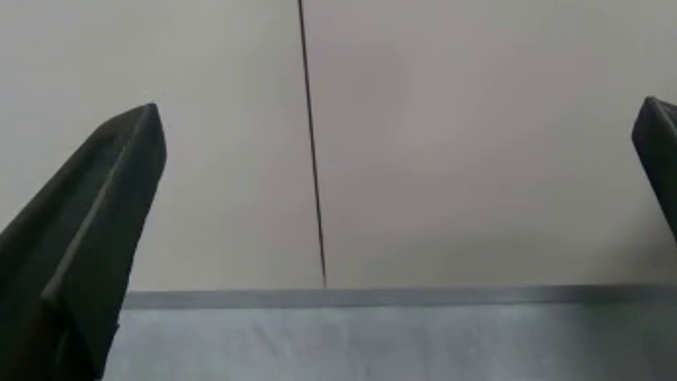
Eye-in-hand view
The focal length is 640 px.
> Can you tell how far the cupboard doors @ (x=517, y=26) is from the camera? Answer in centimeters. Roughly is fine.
52
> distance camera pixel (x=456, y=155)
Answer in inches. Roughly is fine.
25
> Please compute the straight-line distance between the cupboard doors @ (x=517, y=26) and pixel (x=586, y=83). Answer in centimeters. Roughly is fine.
10
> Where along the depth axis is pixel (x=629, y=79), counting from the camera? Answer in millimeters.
561
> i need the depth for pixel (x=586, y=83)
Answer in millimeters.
563
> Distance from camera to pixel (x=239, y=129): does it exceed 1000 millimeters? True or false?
False.
